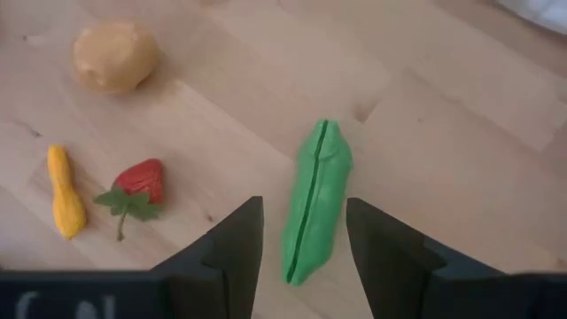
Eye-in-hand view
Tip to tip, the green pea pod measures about 9.6 centimetres.
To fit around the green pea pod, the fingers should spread 3.0 centimetres.
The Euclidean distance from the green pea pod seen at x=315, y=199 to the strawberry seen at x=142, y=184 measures 11.3 centimetres.
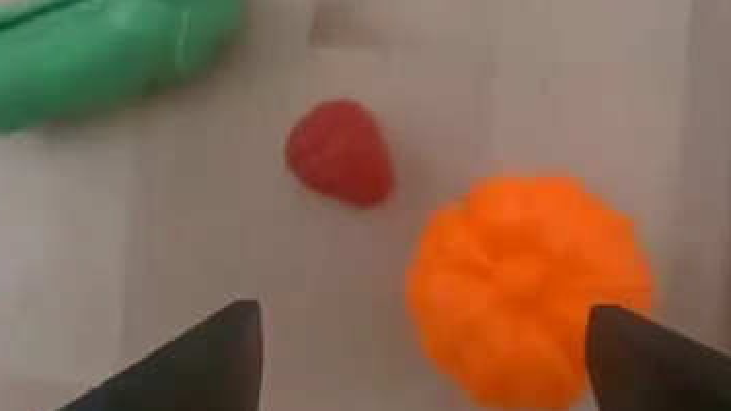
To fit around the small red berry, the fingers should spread 2.9 centimetres.
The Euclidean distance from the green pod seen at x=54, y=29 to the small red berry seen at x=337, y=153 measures 7.5 centimetres.
